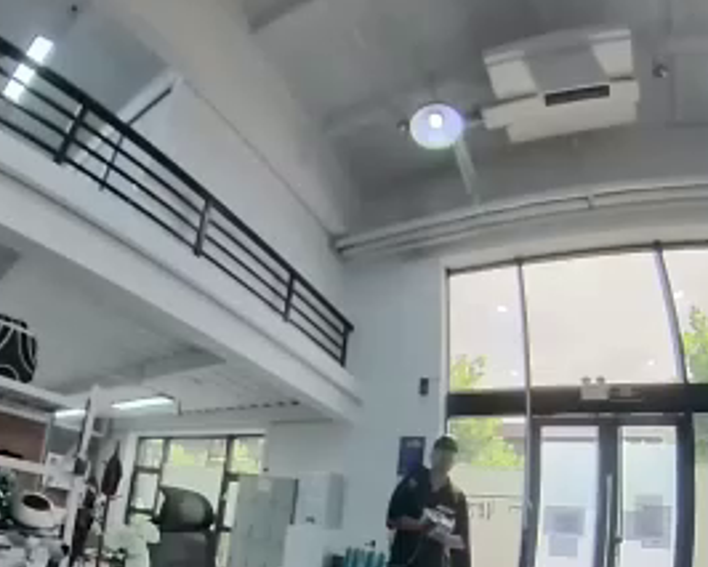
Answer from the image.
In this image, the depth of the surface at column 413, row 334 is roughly 504 centimetres.
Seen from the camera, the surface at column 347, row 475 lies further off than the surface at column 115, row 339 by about 76 centimetres.
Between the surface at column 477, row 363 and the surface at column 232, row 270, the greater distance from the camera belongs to the surface at column 477, row 363.
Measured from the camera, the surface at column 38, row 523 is 142 centimetres away.
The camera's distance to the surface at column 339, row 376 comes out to 439 centimetres.
